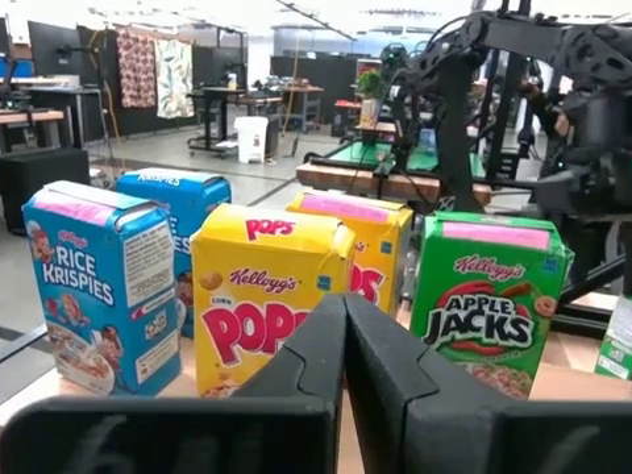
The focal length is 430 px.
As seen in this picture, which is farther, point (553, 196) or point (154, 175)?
point (553, 196)

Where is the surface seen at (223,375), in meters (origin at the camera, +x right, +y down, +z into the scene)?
(-0.050, 0.074, 0.226)

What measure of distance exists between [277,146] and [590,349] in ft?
17.111

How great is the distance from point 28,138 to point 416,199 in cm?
335.6

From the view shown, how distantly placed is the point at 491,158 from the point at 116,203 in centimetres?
193.4

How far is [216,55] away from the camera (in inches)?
213.64

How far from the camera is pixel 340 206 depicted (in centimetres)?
25.8

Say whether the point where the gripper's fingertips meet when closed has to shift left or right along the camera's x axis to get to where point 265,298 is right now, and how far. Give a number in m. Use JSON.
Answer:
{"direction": "left", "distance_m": 0.033}

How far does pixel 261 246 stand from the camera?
0.198 meters

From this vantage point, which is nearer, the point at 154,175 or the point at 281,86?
the point at 154,175

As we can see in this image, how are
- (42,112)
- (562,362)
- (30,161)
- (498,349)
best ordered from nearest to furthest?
1. (498,349)
2. (562,362)
3. (30,161)
4. (42,112)

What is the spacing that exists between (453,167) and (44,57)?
4047 mm

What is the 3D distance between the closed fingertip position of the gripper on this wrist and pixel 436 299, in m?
0.143

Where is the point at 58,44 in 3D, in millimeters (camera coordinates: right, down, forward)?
(-2196, -1645, 3575)

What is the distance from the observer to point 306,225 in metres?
0.203

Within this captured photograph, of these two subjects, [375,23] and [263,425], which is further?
[375,23]

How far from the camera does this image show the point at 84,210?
0.733 feet

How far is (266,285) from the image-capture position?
8.04 inches

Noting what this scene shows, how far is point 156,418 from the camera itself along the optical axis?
3.4 cm

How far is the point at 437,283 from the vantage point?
9.29 inches

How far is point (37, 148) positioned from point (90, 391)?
399.6 cm

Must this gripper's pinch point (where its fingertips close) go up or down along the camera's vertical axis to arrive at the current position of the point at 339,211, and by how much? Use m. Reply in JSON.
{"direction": "up", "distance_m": 0.035}

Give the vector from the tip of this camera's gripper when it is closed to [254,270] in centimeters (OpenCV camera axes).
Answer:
(-3.7, -0.4, 9.3)

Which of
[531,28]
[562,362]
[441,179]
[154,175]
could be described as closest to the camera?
[154,175]

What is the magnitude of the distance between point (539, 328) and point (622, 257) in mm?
495

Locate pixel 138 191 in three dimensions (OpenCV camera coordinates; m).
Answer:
(-0.125, -0.032, 0.298)

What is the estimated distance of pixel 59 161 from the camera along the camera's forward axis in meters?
3.138
